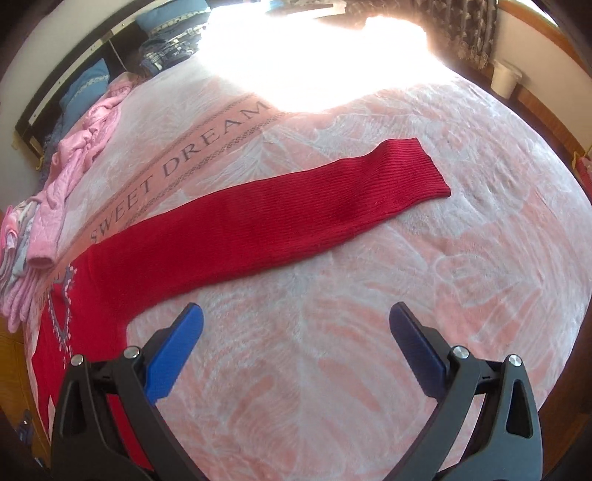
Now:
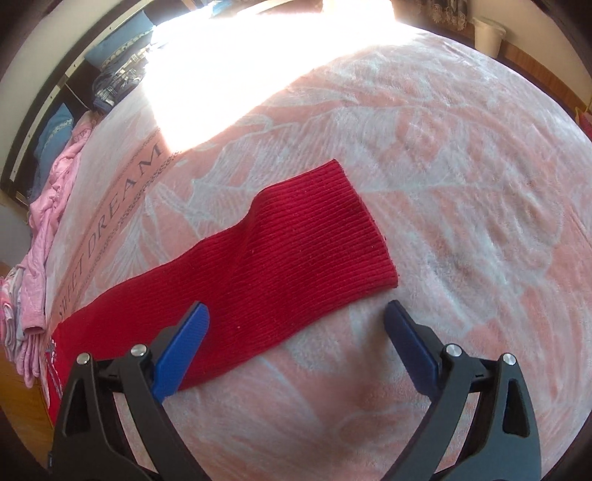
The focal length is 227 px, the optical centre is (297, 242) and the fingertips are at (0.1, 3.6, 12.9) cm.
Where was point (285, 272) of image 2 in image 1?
[399, 181]
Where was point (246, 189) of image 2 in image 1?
[364, 141]
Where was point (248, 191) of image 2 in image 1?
[365, 142]
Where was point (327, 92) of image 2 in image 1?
[403, 103]
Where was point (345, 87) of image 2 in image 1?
[413, 103]
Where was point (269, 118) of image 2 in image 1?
[368, 108]
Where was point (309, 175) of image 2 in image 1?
[407, 140]
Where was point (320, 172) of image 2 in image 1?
[411, 141]
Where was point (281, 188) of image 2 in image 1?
[393, 142]
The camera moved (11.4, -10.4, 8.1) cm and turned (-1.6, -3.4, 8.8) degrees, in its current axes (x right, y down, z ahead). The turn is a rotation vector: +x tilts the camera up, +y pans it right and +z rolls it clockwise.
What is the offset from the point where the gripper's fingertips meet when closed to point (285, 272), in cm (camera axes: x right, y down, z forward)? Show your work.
In image 1: (399, 181)
Lens distortion: too large to triangulate
Depth by eye ~ 12.5 cm
Right of the camera = (x - centre x) * depth / focal length = (285 - 297) * 12.5 / 227 = -0.7 cm
Down from the camera = (y - centre y) * depth / focal length = (272 - 242) * 12.5 / 227 = 1.7 cm
From the fingertips = (right, down, depth) - fingertips = (-0.7, 1.7, 12.5) - (0.1, 3.6, 12.9) = (-0.8, -1.9, -0.4) cm
Between the fingers? no
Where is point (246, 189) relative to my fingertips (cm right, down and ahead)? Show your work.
In image 1: (364, 141)
Lens distortion: too large to triangulate
Depth by eye ~ 16.2 cm
Right of the camera ~ -3.7 cm
Down from the camera ~ -4.0 cm
From the fingertips = (right, down, depth) - fingertips = (-3.7, -4.0, 16.2) - (0.1, 3.6, 12.9) = (-3.8, -7.6, 3.3) cm
Between the fingers? no
